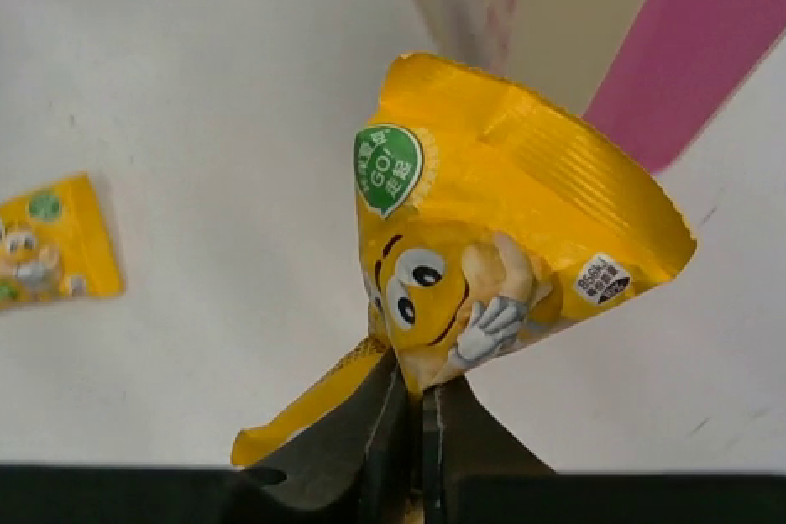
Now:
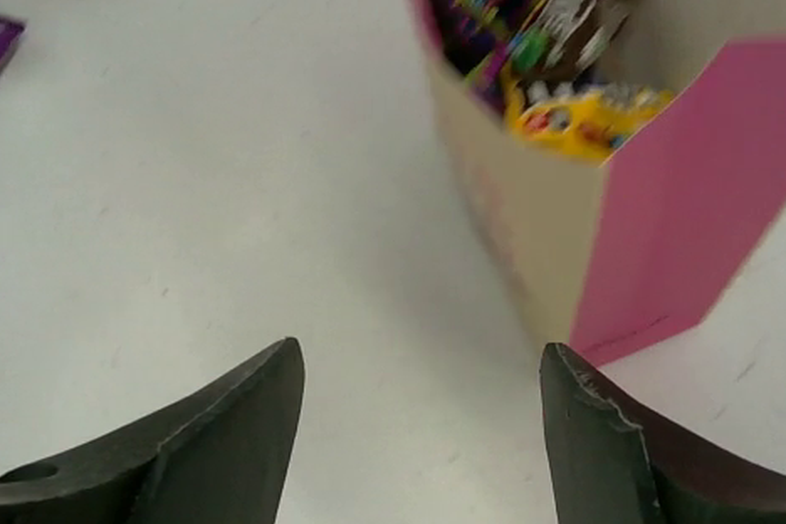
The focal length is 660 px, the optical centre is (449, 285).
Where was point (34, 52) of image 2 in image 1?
out of view
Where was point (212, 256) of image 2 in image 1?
[125, 79]
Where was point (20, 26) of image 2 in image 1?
out of view
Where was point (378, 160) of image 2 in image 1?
out of view
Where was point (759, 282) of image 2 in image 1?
[724, 128]
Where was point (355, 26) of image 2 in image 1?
out of view
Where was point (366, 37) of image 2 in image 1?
out of view
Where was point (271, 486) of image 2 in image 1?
on the gripper
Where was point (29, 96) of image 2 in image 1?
out of view
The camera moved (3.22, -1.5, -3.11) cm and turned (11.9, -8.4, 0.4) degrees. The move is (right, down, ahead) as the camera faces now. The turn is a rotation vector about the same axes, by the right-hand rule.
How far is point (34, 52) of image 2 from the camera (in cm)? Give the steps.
Match in image 1: out of view, so can't triangulate
Depth ≈ 51.6 cm
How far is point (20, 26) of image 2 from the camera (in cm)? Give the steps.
Match in image 1: out of view, so can't triangulate
Depth ≈ 50.7 cm
